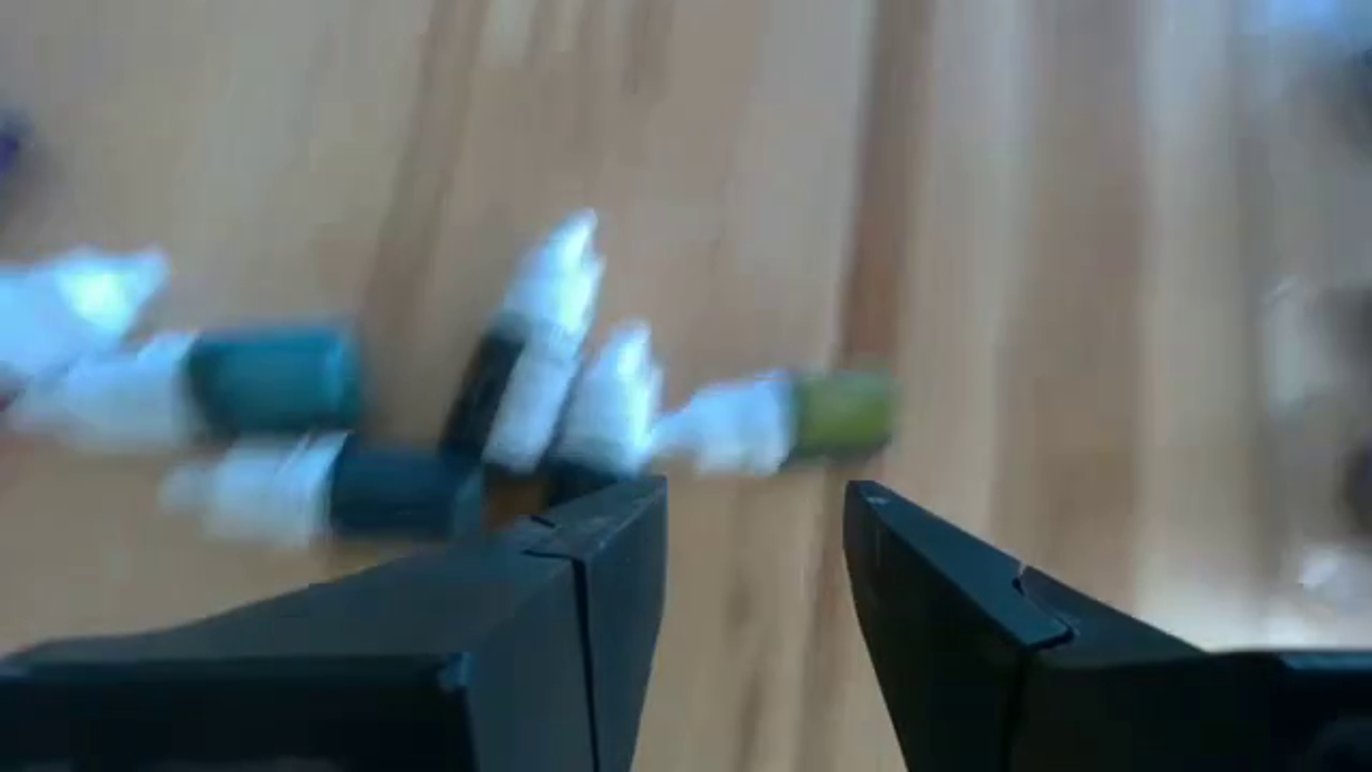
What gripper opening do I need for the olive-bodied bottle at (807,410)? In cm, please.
2.1 centimeters

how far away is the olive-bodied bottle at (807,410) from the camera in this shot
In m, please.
0.142 meters

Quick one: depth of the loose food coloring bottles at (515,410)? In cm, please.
12.2 centimeters

